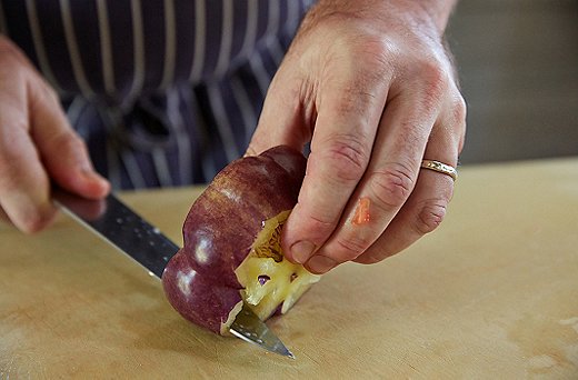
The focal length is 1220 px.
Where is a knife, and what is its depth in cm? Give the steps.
Pixel: (152, 252)
Opposite edges: (55, 188), (292, 357)
Size in pixels = sqrt((292 - 55)^2 + (357 - 188)^2) = 291 px
True size ≈ 18.1 cm
Depth = focal length * true size / size in pixels = 1220 * 18.1 / 291 = 75.9 cm
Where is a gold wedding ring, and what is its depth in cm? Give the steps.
Pixel: (440, 168)
Opposite edges: (421, 161), (457, 175)
Size in pixels = sqrt((457 - 421)^2 + (175 - 161)^2) = 39 px
True size ≈ 2.0 cm
Depth = focal length * true size / size in pixels = 1220 * 2.0 / 39 = 62.6 cm
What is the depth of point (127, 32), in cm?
88.3
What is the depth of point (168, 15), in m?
0.878
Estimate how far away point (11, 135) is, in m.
0.804
